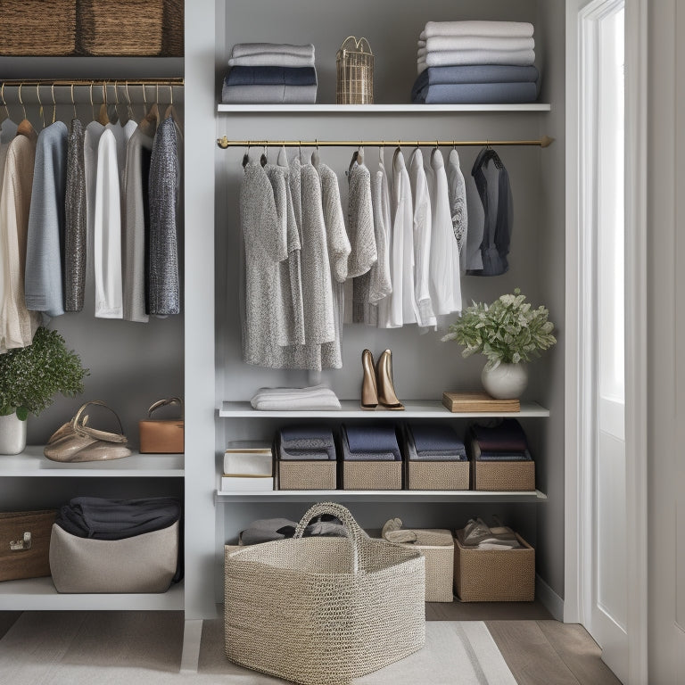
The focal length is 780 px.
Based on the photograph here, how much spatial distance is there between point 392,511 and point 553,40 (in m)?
1.97

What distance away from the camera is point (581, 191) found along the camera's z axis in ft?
9.11

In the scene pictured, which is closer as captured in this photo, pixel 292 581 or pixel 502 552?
pixel 292 581

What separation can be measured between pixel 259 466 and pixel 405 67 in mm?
1737

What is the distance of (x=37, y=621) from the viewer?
2885 millimetres

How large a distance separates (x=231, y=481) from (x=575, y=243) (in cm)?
151

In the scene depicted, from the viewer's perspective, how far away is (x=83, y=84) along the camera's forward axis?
289 centimetres

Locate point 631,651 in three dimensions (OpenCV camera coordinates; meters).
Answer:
(0.84, 0.90, 2.27)

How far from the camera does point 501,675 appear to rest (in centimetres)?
244

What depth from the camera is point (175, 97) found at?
9.90ft

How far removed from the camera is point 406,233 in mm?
2916

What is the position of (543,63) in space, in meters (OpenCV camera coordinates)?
(0.80, -1.11, 3.11)

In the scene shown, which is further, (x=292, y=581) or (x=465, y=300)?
(x=465, y=300)

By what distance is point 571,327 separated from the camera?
279 cm

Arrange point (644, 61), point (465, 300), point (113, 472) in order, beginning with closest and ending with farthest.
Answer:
point (644, 61) < point (113, 472) < point (465, 300)

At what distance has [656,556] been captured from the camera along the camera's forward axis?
2.20 m

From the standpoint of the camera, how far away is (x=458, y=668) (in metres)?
2.49

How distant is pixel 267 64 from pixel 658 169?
1.47 metres

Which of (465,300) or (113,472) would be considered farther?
(465,300)

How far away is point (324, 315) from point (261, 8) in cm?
138

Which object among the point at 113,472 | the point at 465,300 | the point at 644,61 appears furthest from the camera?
the point at 465,300

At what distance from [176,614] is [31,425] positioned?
979 mm

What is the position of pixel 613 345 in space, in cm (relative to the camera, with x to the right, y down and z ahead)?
(92, 1, 265)
